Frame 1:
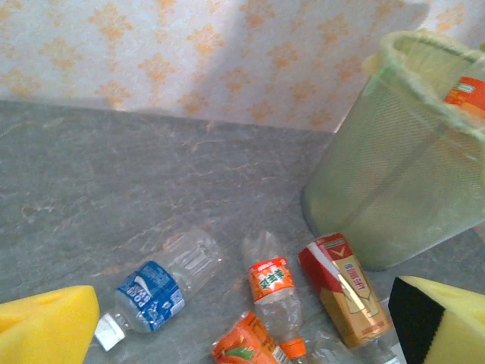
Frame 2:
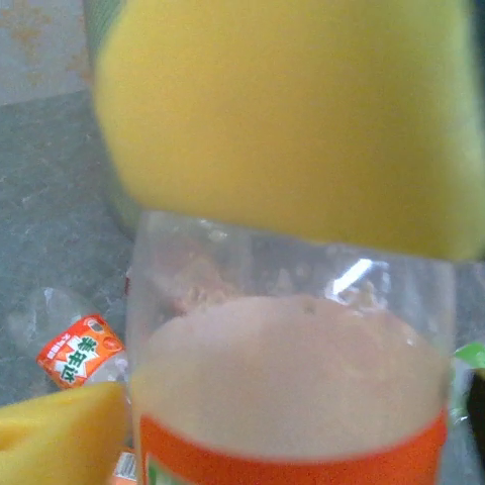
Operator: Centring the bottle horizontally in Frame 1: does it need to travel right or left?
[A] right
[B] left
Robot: [A]
